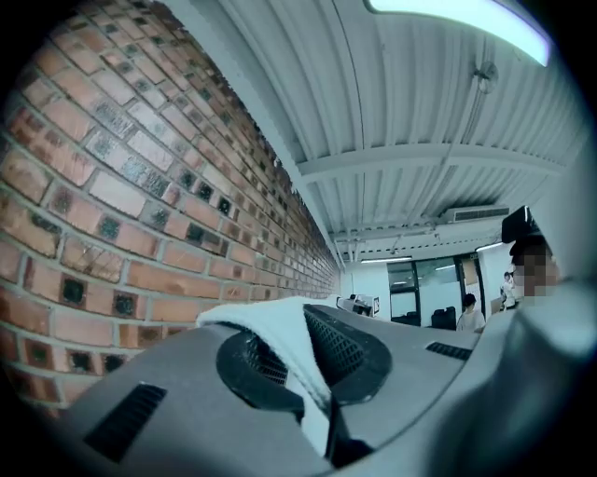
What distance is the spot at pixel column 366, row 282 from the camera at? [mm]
3746
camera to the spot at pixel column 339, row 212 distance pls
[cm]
217.2
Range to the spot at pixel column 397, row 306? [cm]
336.2
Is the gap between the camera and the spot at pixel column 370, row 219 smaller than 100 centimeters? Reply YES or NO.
NO
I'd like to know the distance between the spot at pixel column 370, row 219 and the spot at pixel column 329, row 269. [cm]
112.7
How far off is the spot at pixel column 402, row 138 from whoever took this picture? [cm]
93.7
